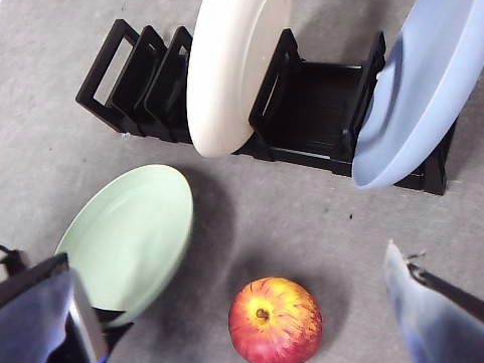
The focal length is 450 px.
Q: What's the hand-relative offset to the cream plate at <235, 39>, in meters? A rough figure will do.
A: 0.00 meters to the right, 0.05 meters up, 0.23 meters forward
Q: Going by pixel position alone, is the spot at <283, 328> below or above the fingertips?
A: below
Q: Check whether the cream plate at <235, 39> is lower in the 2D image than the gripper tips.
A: no
